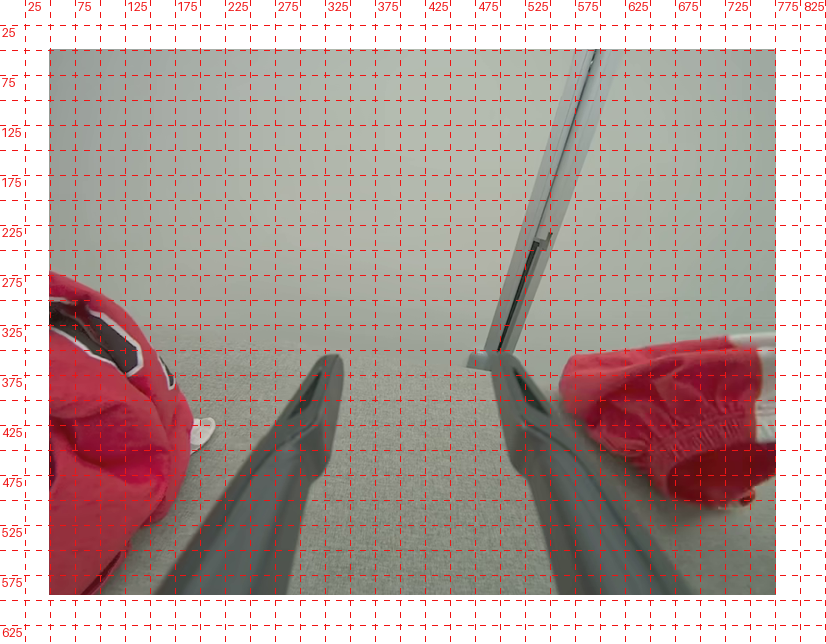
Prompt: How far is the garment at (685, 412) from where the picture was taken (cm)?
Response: Roughly 23.0 cm.

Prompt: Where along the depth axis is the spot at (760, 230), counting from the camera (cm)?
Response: Roughly 65.8 cm.

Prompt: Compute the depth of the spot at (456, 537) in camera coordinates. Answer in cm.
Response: Roughly 23.0 cm.

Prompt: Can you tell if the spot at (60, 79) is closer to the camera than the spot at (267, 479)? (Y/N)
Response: N.

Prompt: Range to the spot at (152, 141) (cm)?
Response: Roughly 61.1 cm.

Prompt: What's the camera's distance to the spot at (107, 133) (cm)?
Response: Roughly 60.4 cm.

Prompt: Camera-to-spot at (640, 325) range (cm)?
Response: Roughly 74.1 cm.

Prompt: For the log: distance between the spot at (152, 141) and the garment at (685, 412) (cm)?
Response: Roughly 78.9 cm.

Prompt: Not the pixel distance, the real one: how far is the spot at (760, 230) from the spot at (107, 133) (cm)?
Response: Roughly 114.8 cm.

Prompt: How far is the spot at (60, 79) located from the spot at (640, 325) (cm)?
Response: Roughly 109.1 cm.

